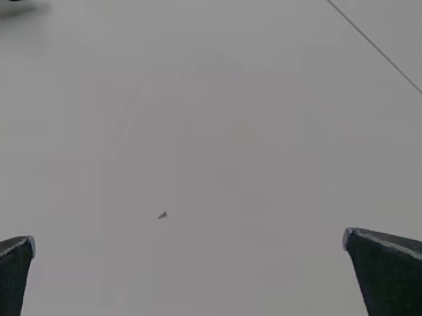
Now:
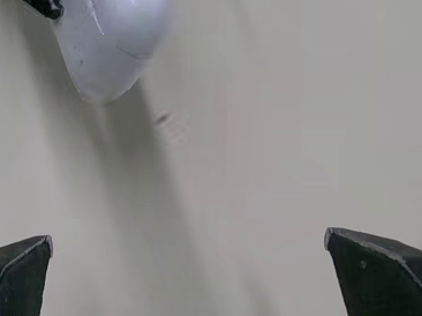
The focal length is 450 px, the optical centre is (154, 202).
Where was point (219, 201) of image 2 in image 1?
[219, 282]
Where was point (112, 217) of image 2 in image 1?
[131, 310]
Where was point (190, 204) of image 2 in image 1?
[195, 289]
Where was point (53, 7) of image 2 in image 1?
moved
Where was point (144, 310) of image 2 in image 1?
out of view
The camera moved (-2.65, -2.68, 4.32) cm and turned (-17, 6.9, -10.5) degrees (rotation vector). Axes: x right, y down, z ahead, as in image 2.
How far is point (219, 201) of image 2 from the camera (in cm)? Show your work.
Same point in image 1: (219, 282)
Lens distortion: small
With the camera's turn undone = (219, 282) rotated by (17, -6.9, 10.5) degrees = (161, 153)
Disparity in x = 161 - 219 = -58 px
Pixels from centre = 161 - 154 = 7 px
Depth = (focal length × move right - pixels from centre × move ahead) / disparity = (450 × (-2.65) - 7 × 4.32) / (-58) = (-1192.5 - 30.24) / (-58) = -1222.74 / (-58) = 21.1 cm
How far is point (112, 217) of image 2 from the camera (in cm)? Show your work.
Same point in image 1: (131, 310)
Lens distortion: small
With the camera's turn undone = (131, 310) rotated by (17, -6.9, 10.5) degrees = (70, 165)
Disparity in y = 165 - 217 = -52 px
Pixels from centre = 165 - 202 = -37 px
Depth = (focal length × move down - pixels from centre × move ahead) / disparity = (450 × (-2.68) - (-37) × 4.32) / (-52) = (-1206 - (-159.84)) / (-52) = -1046.16 / (-52) = 20.1 cm
